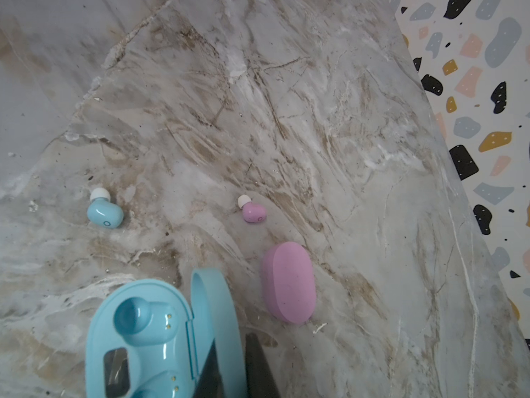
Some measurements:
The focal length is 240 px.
When sorting by increasing size, is it an error if the blue earbud seen at (105,213) comes later than the pink charging case seen at (287,276)? Return JSON. Answer: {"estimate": "yes"}
With the camera looking straight north, which compass direction, west or east, leads from the blue earbud seen at (105,213) toward the pink earbud seen at (254,213)? Return JSON. Answer: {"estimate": "east"}
If a slot were cut just big enough for the blue earbud seen at (105,213) to pass through lying flat, could the pink charging case seen at (287,276) also pass through it? Return JSON. Answer: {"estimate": "no"}
